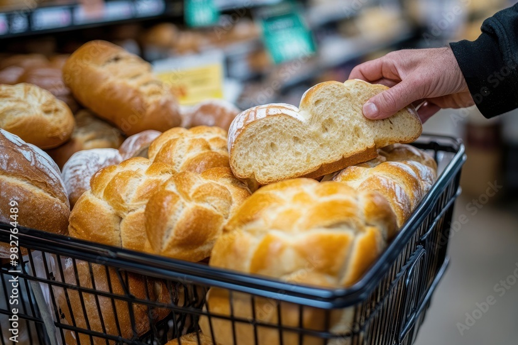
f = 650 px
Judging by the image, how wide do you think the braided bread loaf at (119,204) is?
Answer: 9.6 cm
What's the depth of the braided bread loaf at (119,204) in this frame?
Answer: 60.6 cm
